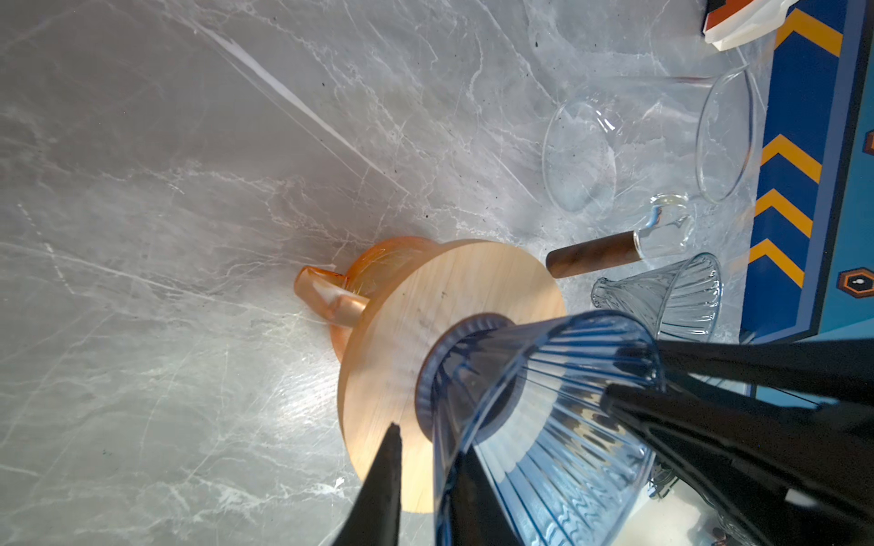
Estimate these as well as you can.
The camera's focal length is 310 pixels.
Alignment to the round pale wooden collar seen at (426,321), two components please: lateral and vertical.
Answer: 0.001 meters to the right, 0.016 meters up
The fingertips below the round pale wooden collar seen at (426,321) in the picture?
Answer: yes
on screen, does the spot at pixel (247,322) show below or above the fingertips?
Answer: above
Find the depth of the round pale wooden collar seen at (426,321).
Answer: 0.121 meters
